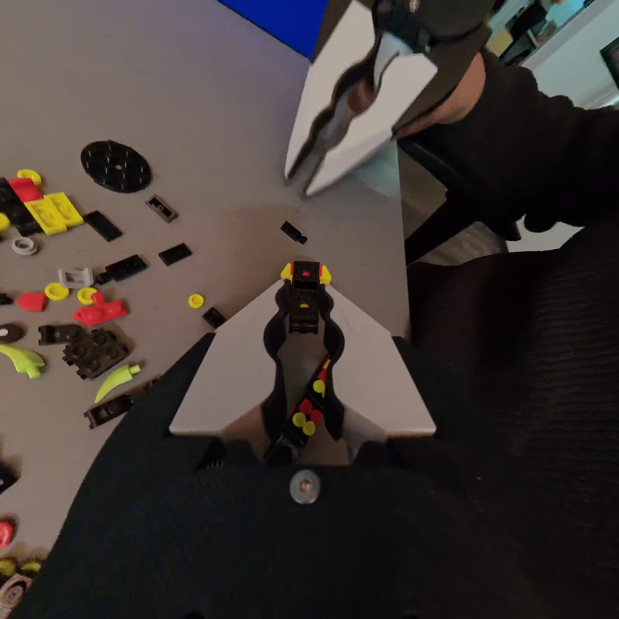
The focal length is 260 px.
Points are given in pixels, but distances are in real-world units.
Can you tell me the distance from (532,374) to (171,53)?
1.167 ft

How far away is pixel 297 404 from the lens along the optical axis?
0.529 feet

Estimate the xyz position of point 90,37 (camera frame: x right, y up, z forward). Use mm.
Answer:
(-140, 174, 166)

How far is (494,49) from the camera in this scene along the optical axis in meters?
3.048

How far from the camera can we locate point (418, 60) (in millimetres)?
155

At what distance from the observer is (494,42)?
9.707ft

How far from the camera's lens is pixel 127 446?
0.060 meters

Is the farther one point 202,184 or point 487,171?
point 487,171

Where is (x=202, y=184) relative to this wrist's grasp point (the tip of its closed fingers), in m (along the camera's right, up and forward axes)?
(-0.073, 0.071, 0.025)

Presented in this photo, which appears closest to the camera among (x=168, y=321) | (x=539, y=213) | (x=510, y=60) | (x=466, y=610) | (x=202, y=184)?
(x=466, y=610)

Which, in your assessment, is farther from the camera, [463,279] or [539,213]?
[539,213]

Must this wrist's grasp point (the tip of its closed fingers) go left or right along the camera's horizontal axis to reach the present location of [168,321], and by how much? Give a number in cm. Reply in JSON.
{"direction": "left", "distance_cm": 7.6}

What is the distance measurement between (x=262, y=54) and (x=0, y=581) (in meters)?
0.386

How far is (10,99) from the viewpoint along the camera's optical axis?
0.132 m

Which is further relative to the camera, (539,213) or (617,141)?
(539,213)

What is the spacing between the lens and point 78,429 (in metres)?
0.110

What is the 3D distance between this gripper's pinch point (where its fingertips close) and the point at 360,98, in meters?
0.169

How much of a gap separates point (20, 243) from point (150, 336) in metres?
0.066

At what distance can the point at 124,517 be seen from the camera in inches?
1.80

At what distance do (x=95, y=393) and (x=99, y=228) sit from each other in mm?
82

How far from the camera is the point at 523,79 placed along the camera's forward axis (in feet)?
0.778

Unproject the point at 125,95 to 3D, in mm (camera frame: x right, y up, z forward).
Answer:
(-118, 137, 167)

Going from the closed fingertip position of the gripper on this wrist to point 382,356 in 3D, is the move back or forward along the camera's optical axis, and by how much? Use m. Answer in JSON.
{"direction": "back", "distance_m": 0.067}

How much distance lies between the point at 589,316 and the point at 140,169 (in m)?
0.318

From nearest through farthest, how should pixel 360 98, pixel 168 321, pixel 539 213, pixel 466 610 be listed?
pixel 466 610 → pixel 168 321 → pixel 360 98 → pixel 539 213

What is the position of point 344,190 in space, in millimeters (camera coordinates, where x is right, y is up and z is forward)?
(35, 119, 261)

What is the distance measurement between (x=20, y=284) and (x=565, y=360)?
0.317 metres
